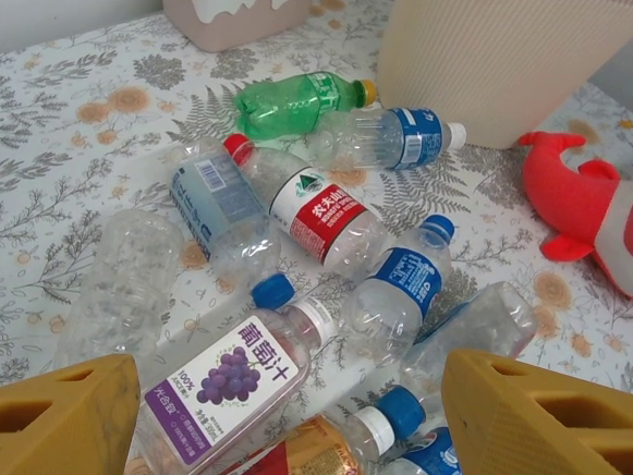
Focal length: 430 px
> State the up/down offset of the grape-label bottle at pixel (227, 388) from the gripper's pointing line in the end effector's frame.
6.2 in down
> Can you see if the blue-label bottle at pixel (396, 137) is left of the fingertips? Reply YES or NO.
NO
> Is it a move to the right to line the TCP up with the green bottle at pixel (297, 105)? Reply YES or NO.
YES
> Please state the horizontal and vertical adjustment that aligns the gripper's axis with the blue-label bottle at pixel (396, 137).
4.3 in right, 1.8 in down
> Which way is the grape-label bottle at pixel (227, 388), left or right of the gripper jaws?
left
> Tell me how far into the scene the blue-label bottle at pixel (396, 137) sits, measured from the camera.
around 17.1 in
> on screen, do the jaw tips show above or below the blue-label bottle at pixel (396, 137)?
below
